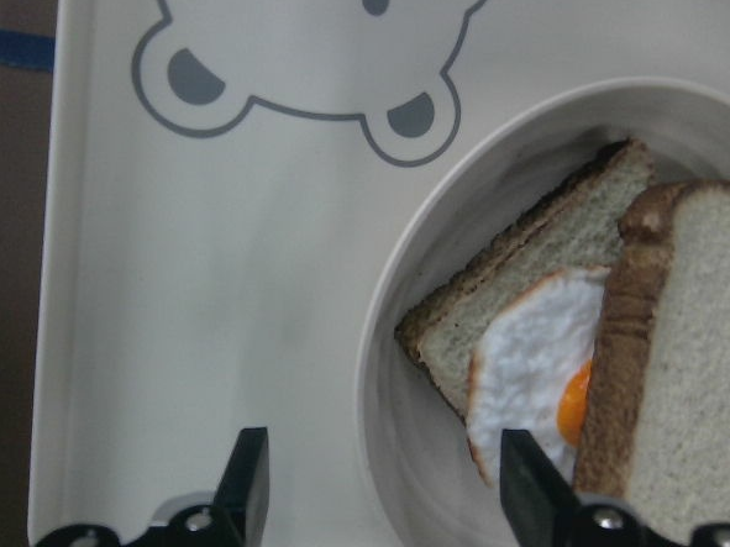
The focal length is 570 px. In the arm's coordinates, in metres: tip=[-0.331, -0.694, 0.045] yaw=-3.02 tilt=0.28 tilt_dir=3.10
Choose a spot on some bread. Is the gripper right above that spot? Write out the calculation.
Bread: at (570, 229)
Where the gripper would land: (339, 397)
Gap right in the picture ≈ 0.081 m
Gap up in the picture ≈ 0.058 m
Picture right, in the arm's axes = (cos(yaw), sin(yaw)) = (cos(-3.02), sin(-3.02)) = (-0.993, -0.121)
Picture up, in the arm's axes = (-sin(yaw), cos(yaw)) = (0.121, -0.993)
Move = gap right × picture right + gap up × picture up = 0.081 × (-0.993, -0.121) + 0.058 × (0.121, -0.993) = (-0.073, -0.067) m
Goal = tip + move = (-0.331, -0.694) + (-0.073, -0.067) = (-0.404, -0.761) m
Distance to move = √((-0.073)² + (-0.067)²) = 0.099 m
Lined up (within 0.02 m)? 0.099 ≥ 0.02, so no
